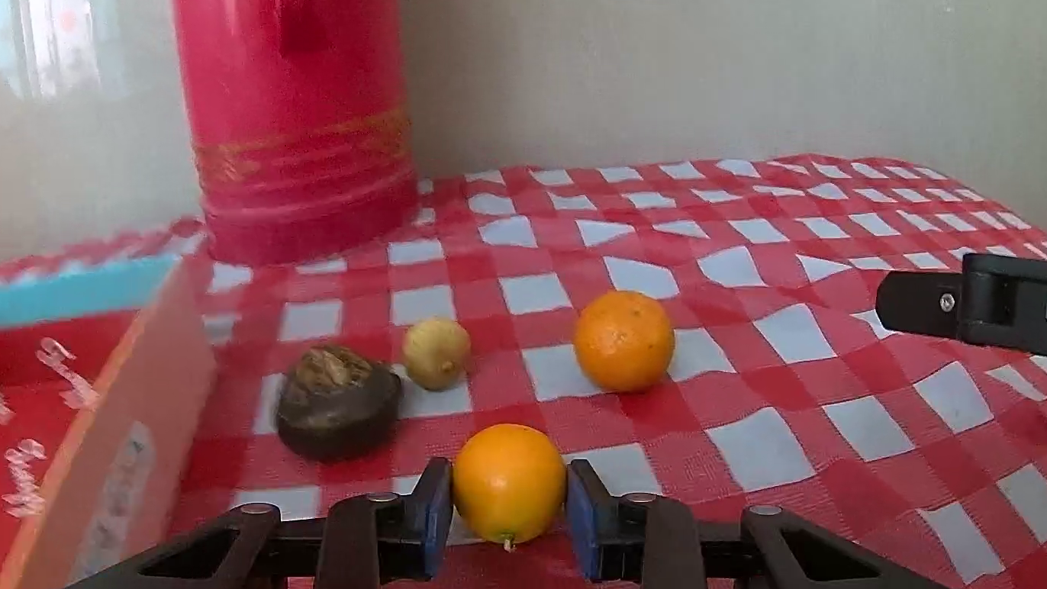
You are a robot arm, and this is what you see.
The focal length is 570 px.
**Question:** Suppose the tall red thermos moved straight down the image without any sideways drift. Would it end up in the left half of the frame?
**Answer:** yes

**Question:** If the photo is cropped starting at the upper edge, would the small yellowish fruit at <436, 352> be removed before the tall red thermos?
**Answer:** no

